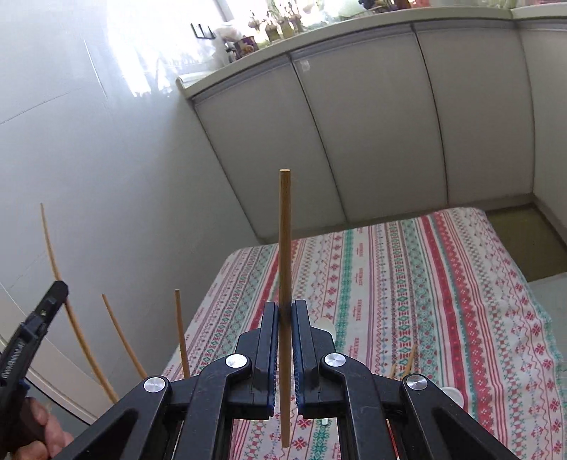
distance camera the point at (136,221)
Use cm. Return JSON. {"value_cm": 51.8}
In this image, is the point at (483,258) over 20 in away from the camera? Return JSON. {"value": false}
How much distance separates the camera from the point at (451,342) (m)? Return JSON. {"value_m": 0.236}
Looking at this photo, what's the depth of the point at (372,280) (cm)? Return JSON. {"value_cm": 37.0}
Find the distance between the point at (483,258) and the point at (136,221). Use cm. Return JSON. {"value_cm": 71.0}
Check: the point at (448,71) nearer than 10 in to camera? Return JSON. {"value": false}
